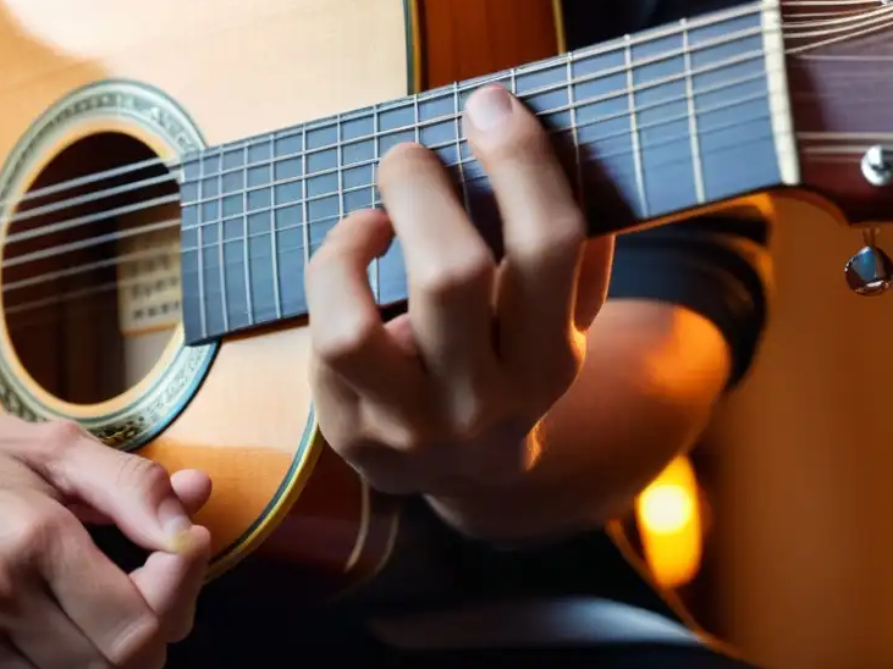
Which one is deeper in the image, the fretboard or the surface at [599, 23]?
The surface at [599, 23] is the farther one.
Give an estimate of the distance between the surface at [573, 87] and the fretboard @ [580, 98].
Estimated: 0.01 m.
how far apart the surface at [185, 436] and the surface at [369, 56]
0.33 m
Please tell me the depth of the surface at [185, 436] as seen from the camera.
Roughly 1.41 m.
